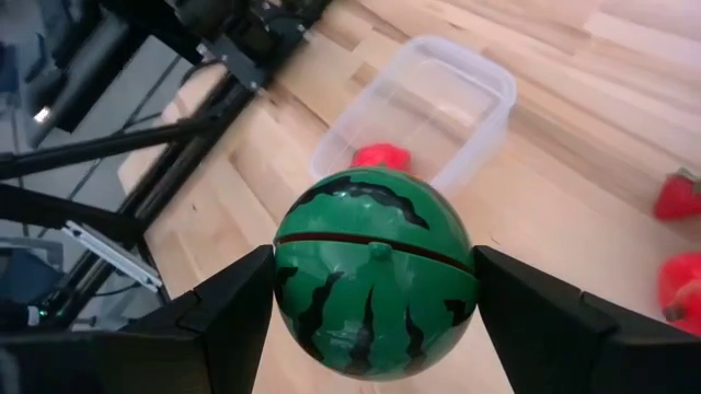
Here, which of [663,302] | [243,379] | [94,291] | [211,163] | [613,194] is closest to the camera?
[243,379]

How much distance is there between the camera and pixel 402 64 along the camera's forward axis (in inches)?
13.33

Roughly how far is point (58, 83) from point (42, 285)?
988 millimetres

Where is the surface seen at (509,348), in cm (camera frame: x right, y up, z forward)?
(4.0, -3.7, 8.8)

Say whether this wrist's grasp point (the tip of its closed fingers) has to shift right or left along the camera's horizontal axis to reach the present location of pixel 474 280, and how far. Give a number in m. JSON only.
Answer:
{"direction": "right", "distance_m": 0.023}

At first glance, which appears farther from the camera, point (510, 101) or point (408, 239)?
point (510, 101)

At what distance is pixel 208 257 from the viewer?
0.495 m

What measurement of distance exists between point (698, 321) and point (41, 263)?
1.880 metres

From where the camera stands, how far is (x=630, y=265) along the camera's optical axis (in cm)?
27.4

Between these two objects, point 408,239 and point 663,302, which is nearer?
point 408,239

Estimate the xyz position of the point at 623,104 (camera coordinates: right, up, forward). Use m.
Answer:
(0.242, 0.085, 0.309)

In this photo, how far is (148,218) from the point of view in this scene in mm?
577

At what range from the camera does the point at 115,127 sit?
268.0 centimetres

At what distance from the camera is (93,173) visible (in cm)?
236.7

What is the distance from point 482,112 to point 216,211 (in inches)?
14.99

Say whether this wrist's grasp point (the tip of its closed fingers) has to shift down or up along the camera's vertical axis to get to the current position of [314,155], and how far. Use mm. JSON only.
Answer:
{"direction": "up", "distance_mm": 62}

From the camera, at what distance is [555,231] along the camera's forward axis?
1.001 feet

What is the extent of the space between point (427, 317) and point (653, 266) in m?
0.283

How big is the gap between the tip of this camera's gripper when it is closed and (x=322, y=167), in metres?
0.247

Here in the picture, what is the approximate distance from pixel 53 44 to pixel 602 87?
1070 millimetres

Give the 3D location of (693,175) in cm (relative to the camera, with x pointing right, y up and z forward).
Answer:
(26.4, 1.9, 27.0)

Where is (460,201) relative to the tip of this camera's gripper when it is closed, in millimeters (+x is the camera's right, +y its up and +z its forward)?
(100, 17, 243)

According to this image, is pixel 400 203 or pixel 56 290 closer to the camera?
pixel 400 203

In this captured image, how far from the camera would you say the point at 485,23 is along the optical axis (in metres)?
0.399

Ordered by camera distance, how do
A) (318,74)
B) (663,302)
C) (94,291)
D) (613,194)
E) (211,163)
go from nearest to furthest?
(663,302) → (613,194) → (318,74) → (211,163) → (94,291)

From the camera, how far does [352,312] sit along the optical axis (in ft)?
0.267

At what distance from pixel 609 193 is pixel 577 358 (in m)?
0.290
